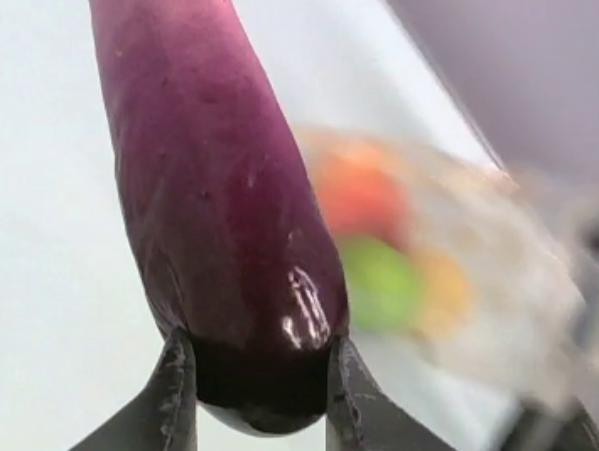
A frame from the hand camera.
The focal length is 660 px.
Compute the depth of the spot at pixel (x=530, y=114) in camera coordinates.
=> Approximately 81.5 cm.
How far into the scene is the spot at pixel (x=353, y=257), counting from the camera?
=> Approximately 51.2 cm.
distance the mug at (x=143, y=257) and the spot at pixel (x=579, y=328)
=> No mug in this image.
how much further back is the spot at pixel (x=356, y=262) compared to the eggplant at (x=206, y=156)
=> Approximately 37.2 cm.
